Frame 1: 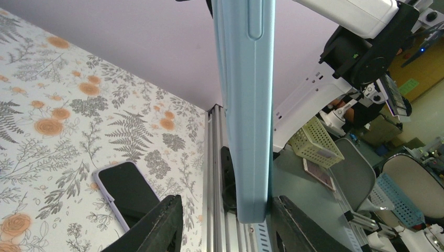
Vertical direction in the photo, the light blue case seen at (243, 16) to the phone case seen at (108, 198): down.
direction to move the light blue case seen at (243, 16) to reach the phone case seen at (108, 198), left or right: left
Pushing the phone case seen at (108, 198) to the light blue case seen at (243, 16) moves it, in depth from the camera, closer
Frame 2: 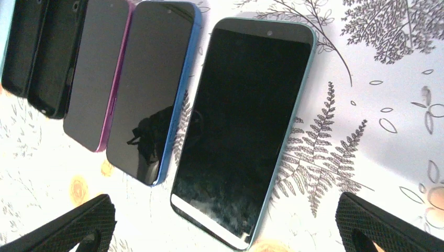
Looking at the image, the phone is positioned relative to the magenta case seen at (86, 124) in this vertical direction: up.
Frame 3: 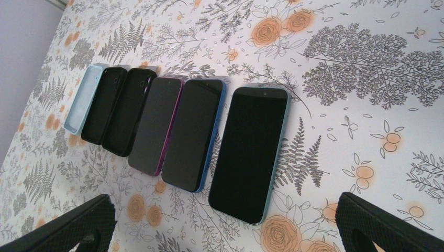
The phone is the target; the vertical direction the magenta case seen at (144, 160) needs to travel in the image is up.
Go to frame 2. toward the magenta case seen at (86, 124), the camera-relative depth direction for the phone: farther
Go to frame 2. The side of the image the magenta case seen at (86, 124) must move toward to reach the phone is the right.
